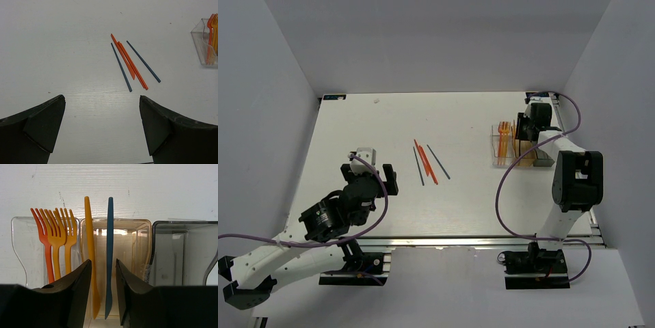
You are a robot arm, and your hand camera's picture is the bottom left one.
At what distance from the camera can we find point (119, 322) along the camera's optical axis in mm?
223

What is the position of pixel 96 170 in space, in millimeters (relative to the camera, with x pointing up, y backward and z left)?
(123, -209, 20)

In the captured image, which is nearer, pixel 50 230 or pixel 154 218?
pixel 50 230

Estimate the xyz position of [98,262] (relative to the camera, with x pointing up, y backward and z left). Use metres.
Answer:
(-0.022, -0.216, 0.017)

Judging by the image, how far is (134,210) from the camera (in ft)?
0.693

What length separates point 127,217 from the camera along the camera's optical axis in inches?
8.36

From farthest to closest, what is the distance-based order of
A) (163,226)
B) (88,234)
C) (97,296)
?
(97,296)
(163,226)
(88,234)

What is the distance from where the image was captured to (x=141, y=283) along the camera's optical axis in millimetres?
83

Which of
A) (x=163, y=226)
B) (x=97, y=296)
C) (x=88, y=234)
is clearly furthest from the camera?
(x=97, y=296)

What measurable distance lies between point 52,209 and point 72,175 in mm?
63

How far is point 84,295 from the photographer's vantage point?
0.356 ft

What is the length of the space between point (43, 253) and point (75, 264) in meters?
0.056

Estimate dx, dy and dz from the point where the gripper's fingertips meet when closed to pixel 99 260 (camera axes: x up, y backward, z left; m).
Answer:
(-0.004, -0.067, 0.008)

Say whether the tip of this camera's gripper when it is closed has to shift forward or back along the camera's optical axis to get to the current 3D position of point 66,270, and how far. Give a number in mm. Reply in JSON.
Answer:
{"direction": "forward", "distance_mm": 26}

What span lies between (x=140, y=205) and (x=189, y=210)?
0.254 ft

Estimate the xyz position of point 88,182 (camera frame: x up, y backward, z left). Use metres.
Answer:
(0.104, -0.211, 0.033)

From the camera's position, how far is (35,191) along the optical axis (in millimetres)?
214

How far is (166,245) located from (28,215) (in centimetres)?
22.8

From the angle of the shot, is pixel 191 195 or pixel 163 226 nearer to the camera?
pixel 163 226

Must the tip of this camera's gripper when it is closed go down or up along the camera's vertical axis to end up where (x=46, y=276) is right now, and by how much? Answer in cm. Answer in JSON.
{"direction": "down", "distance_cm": 3.0}

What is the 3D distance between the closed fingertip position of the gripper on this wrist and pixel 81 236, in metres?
0.039

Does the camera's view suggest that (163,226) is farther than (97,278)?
No

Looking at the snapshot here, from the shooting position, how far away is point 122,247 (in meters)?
0.214

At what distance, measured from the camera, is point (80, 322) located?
96mm

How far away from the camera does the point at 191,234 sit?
206 mm

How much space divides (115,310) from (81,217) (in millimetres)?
162

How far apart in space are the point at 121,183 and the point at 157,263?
0.139m
